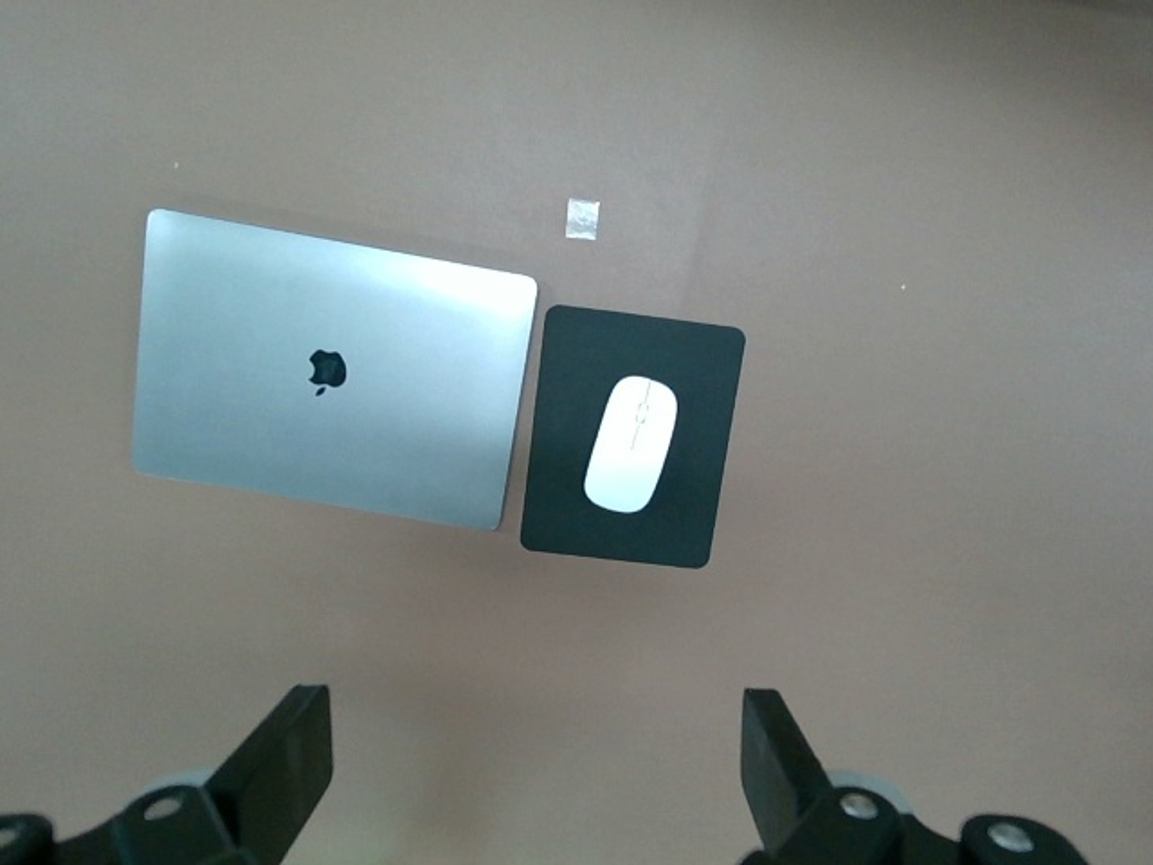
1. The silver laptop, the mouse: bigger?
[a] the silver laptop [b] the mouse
a
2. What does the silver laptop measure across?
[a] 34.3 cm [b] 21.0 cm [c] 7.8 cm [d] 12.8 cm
b
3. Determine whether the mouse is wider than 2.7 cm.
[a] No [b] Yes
b
